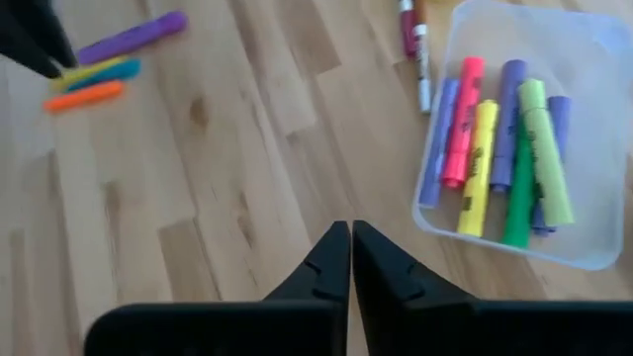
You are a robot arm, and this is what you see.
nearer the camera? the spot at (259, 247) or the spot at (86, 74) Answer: the spot at (259, 247)
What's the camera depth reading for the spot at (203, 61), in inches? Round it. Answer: roughly 13 inches
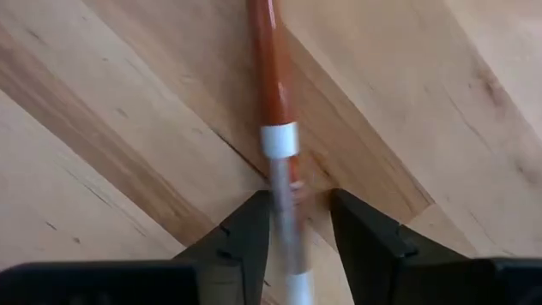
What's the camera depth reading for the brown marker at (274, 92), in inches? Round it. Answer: roughly 3 inches
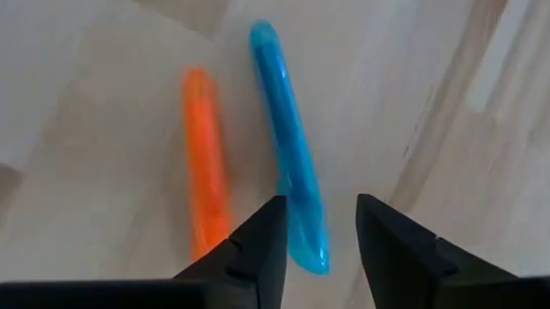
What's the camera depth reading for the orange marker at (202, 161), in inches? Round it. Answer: roughly 4 inches
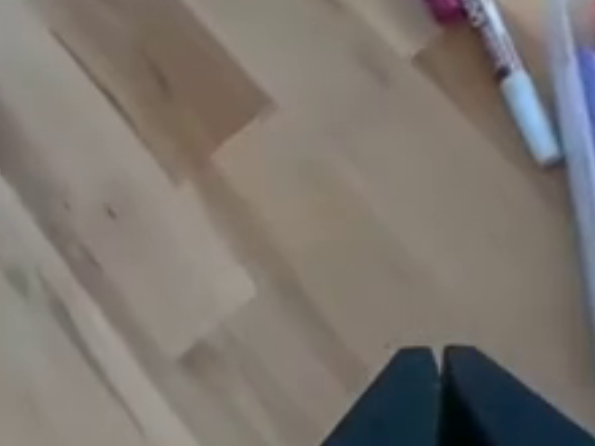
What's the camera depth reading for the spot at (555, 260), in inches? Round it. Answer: roughly 10 inches
